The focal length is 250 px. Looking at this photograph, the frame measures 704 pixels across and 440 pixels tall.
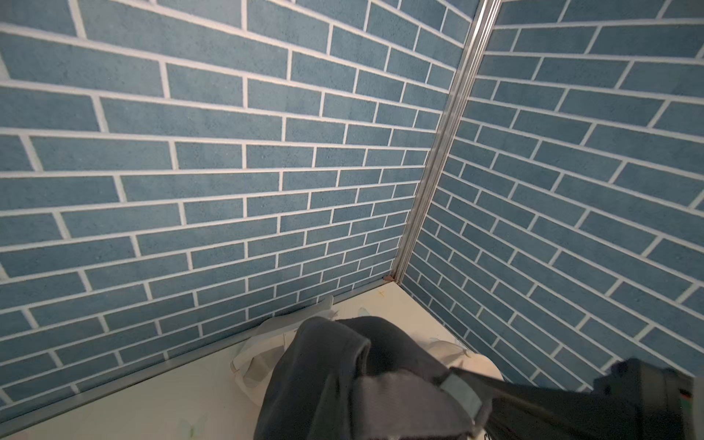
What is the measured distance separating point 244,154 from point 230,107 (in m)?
0.063

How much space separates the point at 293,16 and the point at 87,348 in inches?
21.49

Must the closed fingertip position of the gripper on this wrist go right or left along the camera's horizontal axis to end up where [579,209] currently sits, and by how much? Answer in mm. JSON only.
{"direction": "right", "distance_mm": 439}

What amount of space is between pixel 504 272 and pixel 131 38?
732mm

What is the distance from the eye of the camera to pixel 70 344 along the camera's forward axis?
35.8 centimetres

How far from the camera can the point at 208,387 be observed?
44.3 cm

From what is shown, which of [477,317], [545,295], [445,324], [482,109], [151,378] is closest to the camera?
[151,378]

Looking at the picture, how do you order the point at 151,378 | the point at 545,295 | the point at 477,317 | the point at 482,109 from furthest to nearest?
the point at 477,317 > the point at 482,109 > the point at 545,295 > the point at 151,378

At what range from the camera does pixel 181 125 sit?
12.39 inches

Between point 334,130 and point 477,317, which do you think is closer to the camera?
point 334,130

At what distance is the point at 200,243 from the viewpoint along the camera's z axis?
404 mm

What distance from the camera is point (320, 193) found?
0.510 metres

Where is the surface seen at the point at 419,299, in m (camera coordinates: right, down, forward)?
(0.244, 0.193, 0.794)

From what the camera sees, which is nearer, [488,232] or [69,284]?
[69,284]

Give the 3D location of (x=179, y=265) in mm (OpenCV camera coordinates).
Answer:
(-267, 44, 399)

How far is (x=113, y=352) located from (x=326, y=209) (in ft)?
1.429

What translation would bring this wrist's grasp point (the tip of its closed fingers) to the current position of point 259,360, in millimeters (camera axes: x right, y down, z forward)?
(-133, 134, 294)

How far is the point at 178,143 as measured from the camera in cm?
32.1

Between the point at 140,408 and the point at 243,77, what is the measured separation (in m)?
0.502

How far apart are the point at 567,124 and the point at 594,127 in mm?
39

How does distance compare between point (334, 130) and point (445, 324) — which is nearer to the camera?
point (334, 130)

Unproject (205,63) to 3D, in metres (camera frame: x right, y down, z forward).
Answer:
(-0.169, -0.197, 0.301)

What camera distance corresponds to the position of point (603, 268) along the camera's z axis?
445 mm

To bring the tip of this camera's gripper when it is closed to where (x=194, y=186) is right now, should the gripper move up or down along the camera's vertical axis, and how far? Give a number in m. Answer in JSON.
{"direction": "up", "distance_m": 0.118}

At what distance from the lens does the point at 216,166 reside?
0.363m

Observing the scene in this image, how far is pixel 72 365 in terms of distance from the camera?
37.3 cm

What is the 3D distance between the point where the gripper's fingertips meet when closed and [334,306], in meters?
0.576
